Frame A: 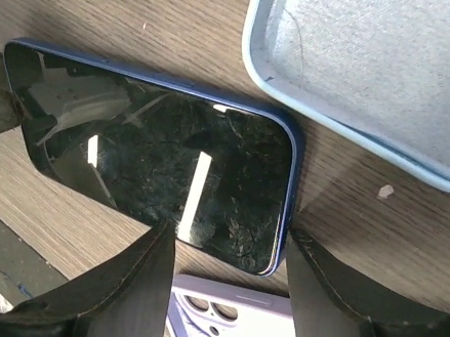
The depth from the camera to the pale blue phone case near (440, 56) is 9.9 centimeters.
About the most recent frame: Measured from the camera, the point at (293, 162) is 13.0 centimeters away.
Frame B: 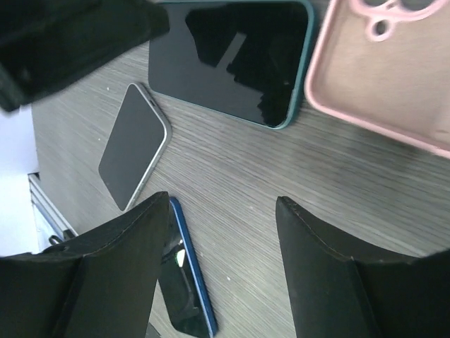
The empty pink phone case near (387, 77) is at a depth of 13.1 centimeters.
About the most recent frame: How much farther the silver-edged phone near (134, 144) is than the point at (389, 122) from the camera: 14.9 centimeters.
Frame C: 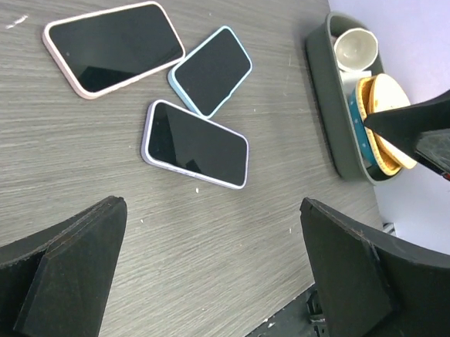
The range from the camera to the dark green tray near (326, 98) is 57.8 centimeters.
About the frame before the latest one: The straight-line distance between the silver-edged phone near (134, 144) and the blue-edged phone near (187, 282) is 14.9 centimeters.
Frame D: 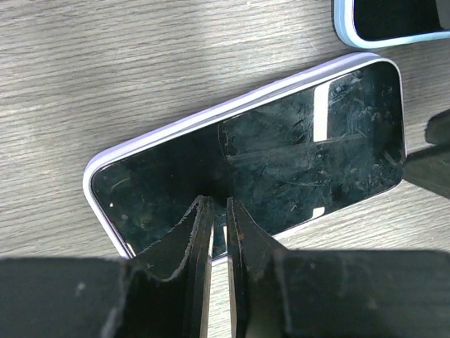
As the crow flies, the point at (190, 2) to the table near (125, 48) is 3.3 centimeters.
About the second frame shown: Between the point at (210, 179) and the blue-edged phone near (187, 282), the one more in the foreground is the point at (210, 179).
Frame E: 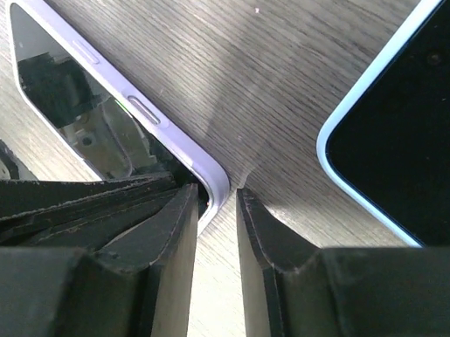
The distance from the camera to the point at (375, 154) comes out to 9.3 centimeters.
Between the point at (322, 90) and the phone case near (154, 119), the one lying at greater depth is the phone case near (154, 119).
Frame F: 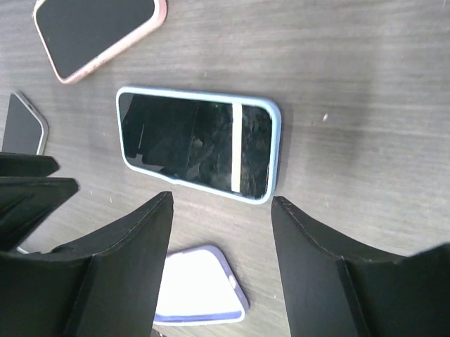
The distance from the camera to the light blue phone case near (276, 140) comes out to 18.3 centimeters.
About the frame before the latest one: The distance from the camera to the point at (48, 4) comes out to 16.9 centimeters.
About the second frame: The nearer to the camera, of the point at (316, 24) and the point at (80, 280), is the point at (80, 280).
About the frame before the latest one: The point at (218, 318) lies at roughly 23.0 centimeters from the camera.
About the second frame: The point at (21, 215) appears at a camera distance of 66.7 centimeters.
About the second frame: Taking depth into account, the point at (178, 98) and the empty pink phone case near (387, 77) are 15.1 centimeters apart.
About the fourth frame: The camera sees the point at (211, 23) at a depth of 13.6 centimeters.
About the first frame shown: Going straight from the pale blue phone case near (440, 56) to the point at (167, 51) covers 9.0 centimeters.
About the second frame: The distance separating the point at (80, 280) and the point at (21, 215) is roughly 76.6 centimeters.
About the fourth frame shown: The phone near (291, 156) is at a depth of 15.2 centimeters.
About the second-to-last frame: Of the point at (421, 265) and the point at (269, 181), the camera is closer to the point at (421, 265).
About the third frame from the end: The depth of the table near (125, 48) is 13.2 centimeters.
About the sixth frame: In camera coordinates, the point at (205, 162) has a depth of 21.6 centimeters.
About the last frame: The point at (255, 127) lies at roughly 18.6 centimeters from the camera.
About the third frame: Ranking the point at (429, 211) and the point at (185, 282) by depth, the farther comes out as the point at (429, 211).
